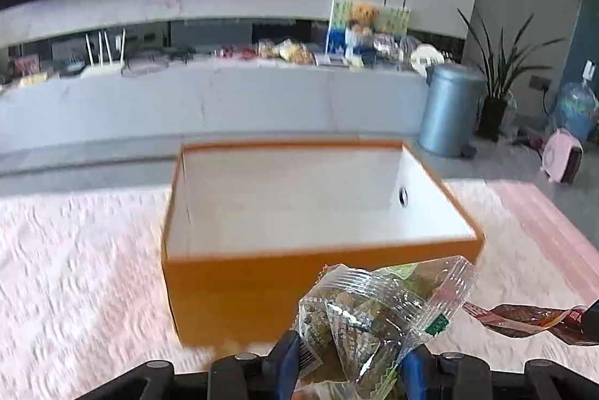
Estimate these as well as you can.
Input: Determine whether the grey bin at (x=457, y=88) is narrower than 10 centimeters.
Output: No
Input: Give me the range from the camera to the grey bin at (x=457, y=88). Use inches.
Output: 60.8 inches
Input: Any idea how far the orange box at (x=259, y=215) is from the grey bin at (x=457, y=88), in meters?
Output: 1.313 meters
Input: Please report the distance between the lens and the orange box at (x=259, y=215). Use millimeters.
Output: 520 millimeters
